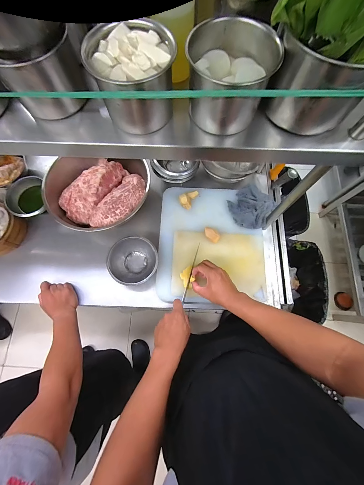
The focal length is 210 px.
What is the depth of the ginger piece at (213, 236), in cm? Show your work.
Endpoints: (205, 235), (220, 235)
Real span ~ 4.9 cm
Apparent span = 220 - 205 = 15 px
Distance from the camera = focal length * real span / apparent span = 210 * 4.9 / 15 = 68.6 cm
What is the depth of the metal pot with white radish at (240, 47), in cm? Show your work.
Endpoints: (233, 16), (233, 135)
Real span ~ 17.7 cm
Apparent span = 135 - 16 = 119 px
Distance from the camera = focal length * real span / apparent span = 210 * 17.7 / 119 = 31.2 cm
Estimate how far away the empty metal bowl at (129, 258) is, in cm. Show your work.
Endpoints: (106, 261), (158, 261)
Real span ~ 16.3 cm
Apparent span = 158 - 106 = 52 px
Distance from the camera = focal length * real span / apparent span = 210 * 16.3 / 52 = 65.8 cm
